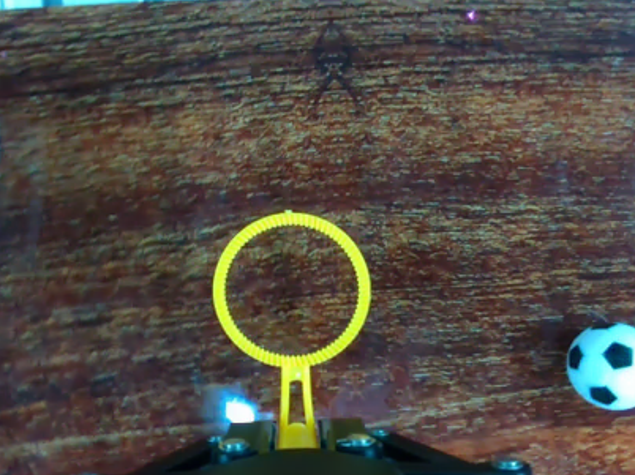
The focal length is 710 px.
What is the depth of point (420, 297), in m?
0.306
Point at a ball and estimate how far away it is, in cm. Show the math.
Position in the image: (612, 368)
Endpoints: (613, 325), (613, 409)
Size in the image = 409 - 325 = 84 px
Physical size ~ 3.3 cm
Depth = focal length * physical size / size in the image = 710 * 3.3 / 84 = 27.9 cm
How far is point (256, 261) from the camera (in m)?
0.299
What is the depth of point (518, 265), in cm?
30.9
